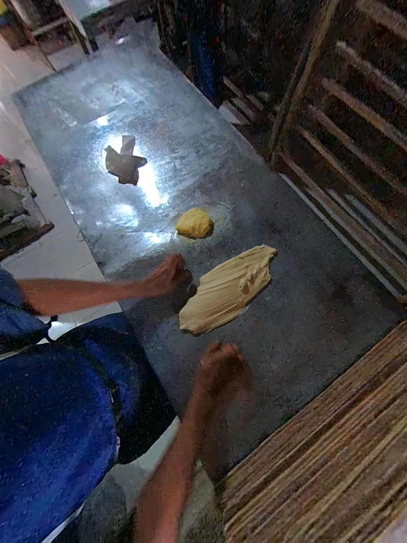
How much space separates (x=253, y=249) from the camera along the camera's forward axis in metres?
0.515

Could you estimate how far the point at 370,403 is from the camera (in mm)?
341

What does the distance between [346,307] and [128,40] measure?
1.416m

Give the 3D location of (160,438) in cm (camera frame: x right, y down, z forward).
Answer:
(-8.7, 33.6, 36.2)

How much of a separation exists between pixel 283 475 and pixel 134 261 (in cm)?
56.2

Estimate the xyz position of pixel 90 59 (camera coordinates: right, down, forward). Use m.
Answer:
(-0.566, -1.062, 0.897)

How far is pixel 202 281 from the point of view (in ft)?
1.600

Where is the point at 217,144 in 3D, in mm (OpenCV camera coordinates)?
(48, -450, 635)

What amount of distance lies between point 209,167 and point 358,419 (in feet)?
2.406

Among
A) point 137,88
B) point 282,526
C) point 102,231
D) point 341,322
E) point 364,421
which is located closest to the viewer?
point 282,526

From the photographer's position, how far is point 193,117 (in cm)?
68.1

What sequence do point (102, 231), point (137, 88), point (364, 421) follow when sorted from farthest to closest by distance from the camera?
1. point (137, 88)
2. point (102, 231)
3. point (364, 421)

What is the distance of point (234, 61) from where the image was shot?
803 mm

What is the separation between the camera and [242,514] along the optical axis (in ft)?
1.019

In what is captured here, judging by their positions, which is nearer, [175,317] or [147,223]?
[175,317]

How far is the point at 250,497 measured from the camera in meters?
0.326

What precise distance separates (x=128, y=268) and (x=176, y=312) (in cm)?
18.8

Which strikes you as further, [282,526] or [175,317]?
[175,317]

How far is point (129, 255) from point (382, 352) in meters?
0.689

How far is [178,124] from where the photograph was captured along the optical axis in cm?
65.1

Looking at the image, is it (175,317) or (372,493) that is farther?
(175,317)

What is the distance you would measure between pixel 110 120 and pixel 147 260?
576 millimetres

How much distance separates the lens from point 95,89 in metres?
0.739
